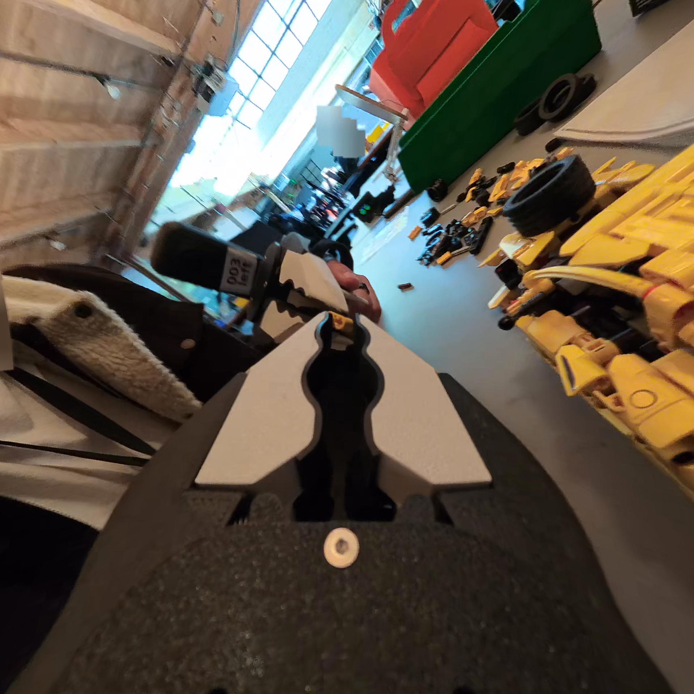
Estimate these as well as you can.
If you measured from the camera, how much farther would the spot at pixel (331, 190) be than the spot at pixel (53, 446)? [cm] 460.9
Figure out the depth difference between the spot at pixel (86, 423) and the closer spot at pixel (28, 498)
[cm] 5.4
The spot at pixel (13, 543) is how far from the camera? [cm] 18.6
Farther one, the spot at pixel (577, 218) or the spot at pixel (67, 462)? spot at pixel (67, 462)
